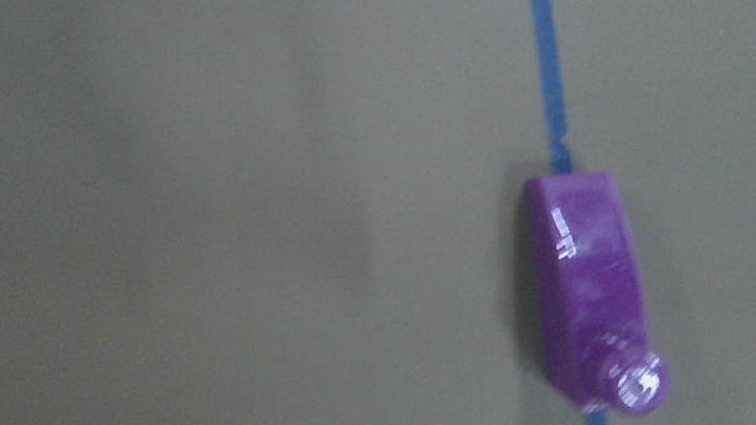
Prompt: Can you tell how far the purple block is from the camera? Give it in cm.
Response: 23.4 centimetres.

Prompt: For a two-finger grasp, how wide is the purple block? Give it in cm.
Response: 4.1 centimetres.

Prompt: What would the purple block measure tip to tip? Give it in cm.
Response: 9.2 centimetres.

